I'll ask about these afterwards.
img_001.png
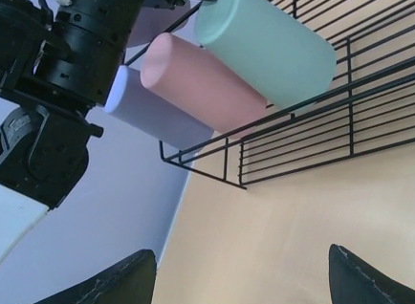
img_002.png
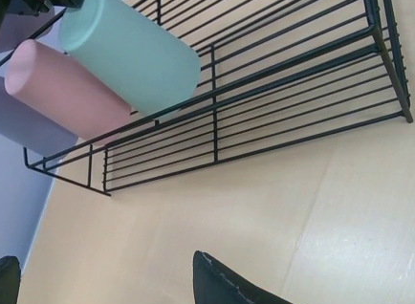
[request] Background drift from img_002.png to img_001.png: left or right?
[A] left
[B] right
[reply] [B] right
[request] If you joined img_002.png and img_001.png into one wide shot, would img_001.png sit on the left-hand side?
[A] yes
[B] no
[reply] [A] yes
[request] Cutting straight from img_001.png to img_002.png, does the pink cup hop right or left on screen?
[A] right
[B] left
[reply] [B] left
